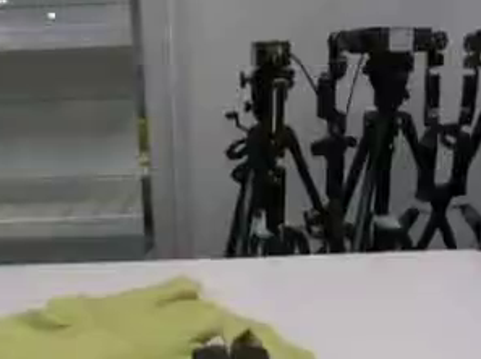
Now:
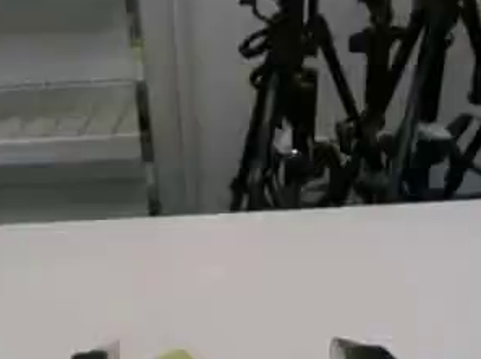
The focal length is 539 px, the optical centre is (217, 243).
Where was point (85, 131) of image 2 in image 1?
[97, 214]
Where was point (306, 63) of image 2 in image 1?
[278, 163]
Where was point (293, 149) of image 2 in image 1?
[268, 232]
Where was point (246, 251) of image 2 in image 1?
[219, 280]
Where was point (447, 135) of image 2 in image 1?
[398, 225]
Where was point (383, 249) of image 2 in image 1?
[313, 280]
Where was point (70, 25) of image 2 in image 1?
[87, 131]
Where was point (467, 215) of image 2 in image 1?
[376, 262]
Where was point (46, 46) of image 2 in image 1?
[66, 147]
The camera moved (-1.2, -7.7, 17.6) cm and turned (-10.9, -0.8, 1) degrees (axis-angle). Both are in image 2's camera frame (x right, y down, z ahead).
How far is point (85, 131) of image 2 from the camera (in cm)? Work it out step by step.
Same point in image 1: (97, 214)
Lens distortion: small
With the camera's turn undone = (97, 214) rotated by (10.9, 0.8, -1) degrees = (100, 111)
Parallax in y = 111 - 131 = -20 px
Pixels from centre = 111 - 243 = -132 px
Depth = (focal length * move down - pixels from centre * move ahead) / parallax = (539 * (-7.7) - (-132) * 17.6) / (-20) = (-4150.3 - (-2323.2)) / (-20) = -1827.1 / (-20) = 91.4 cm
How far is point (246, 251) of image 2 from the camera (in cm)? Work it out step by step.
Same point in image 1: (219, 280)
Lens distortion: small
With the camera's turn undone = (219, 280) rotated by (10.9, 0.8, -1) degrees = (226, 177)
Parallax in y = 177 - 251 = -74 px
Pixels from centre = 177 - 243 = -66 px
Depth = (focal length * move down - pixels from centre * move ahead) / parallax = (539 * (-7.7) - (-66) * 17.6) / (-74) = (-4150.3 - (-1161.6)) / (-74) = -2988.7 / (-74) = 40.4 cm
